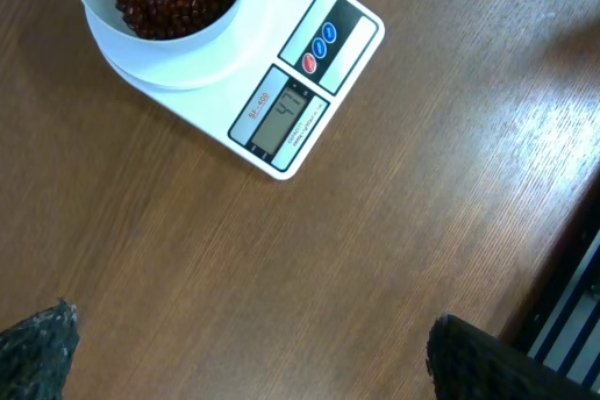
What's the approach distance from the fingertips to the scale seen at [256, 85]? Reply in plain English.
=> Ignoring sideways offset, the scale seen at [256, 85] is ahead of the fingertips along the tool axis by 23.2 cm.
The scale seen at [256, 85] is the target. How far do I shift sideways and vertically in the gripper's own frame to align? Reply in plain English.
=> To line the gripper up with the scale seen at [256, 85] in its own frame, it should move 0.2 cm left and 2.2 cm up.
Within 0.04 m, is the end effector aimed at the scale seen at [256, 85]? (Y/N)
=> Y
